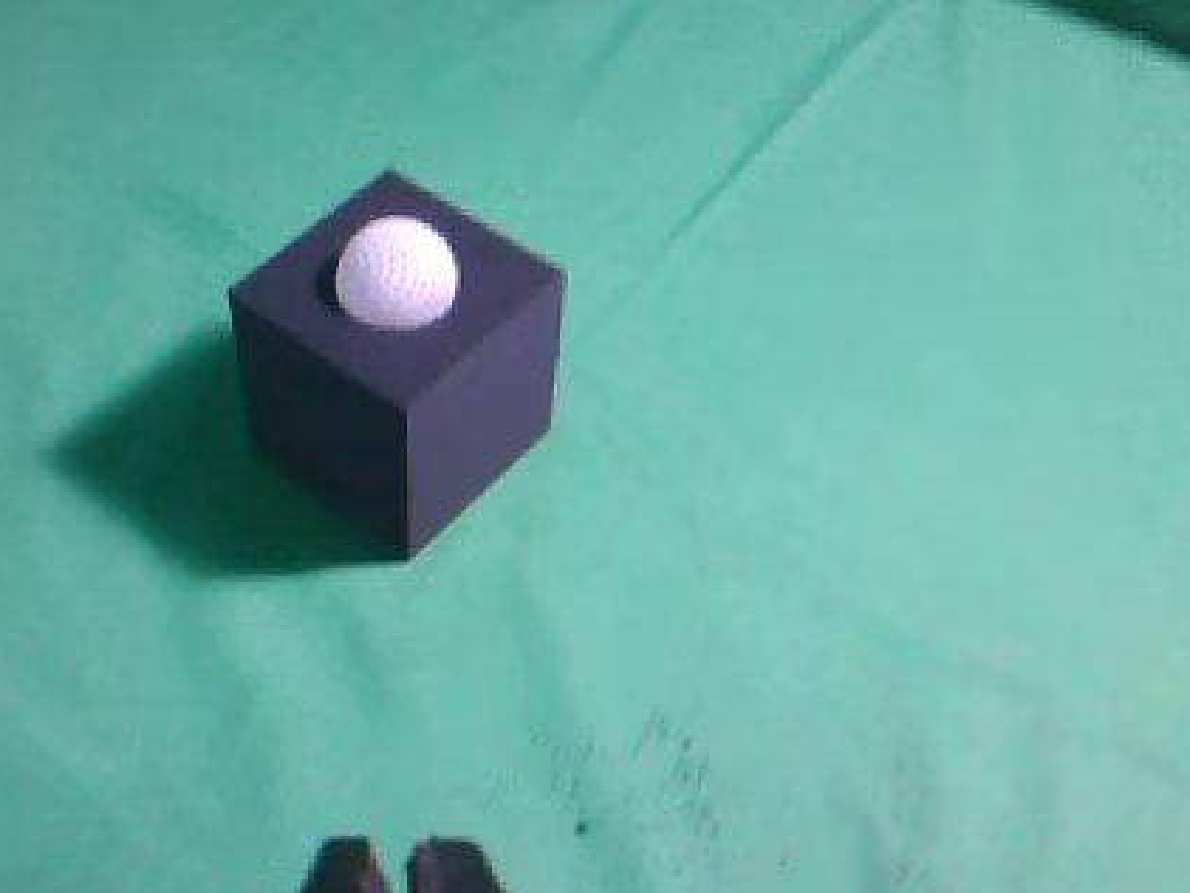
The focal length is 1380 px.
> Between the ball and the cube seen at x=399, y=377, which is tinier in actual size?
ball
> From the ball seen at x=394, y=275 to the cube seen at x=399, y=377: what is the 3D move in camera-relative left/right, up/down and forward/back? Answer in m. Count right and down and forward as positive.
[0.002, 0.034, -0.010]
